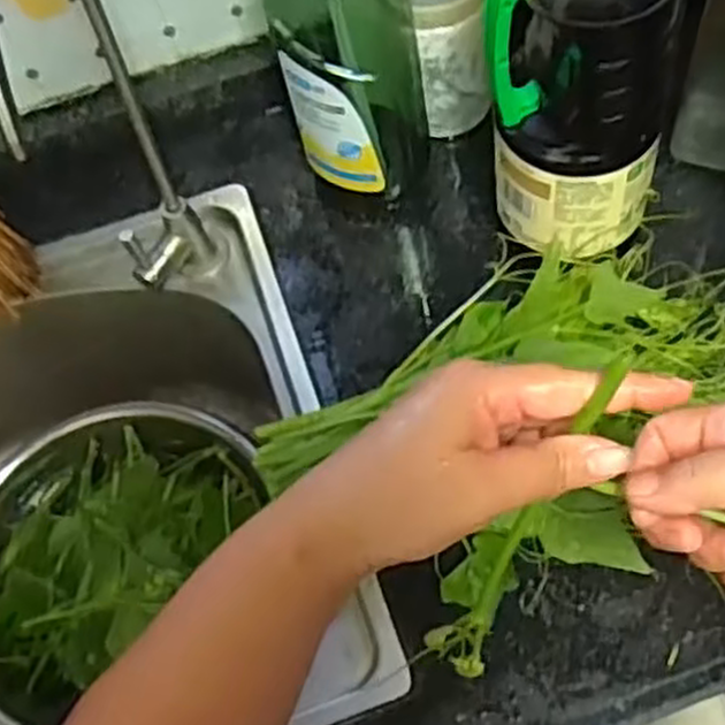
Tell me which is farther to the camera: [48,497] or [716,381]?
[48,497]

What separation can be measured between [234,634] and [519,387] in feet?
0.437

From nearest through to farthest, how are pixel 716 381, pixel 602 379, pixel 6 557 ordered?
1. pixel 602 379
2. pixel 716 381
3. pixel 6 557

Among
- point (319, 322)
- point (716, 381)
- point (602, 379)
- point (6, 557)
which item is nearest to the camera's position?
point (602, 379)

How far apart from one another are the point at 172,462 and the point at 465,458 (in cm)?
49.4

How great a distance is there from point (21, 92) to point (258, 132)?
0.540 feet

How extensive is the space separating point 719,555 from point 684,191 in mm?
402

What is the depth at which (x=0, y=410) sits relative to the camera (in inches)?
34.11

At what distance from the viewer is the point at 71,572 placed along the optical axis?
735 millimetres

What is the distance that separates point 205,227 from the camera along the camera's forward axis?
712mm

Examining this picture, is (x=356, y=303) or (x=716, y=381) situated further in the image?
(x=356, y=303)

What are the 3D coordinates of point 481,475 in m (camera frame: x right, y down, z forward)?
(0.043, 0.040, 0.308)

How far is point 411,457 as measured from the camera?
310mm

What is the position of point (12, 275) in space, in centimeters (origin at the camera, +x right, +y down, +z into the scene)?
(-19.5, -4.6, 54.2)

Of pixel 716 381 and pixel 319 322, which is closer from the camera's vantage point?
pixel 716 381

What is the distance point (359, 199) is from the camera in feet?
2.286

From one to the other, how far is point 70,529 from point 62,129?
0.308 m

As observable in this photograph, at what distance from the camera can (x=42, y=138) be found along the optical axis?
0.709 meters

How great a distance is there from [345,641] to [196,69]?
0.439 meters

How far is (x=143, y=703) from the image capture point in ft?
0.965

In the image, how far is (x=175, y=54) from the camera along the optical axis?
70.5 centimetres

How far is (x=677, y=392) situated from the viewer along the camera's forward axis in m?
0.323

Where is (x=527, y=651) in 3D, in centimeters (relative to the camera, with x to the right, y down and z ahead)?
(10.0, 17.6, 51.4)
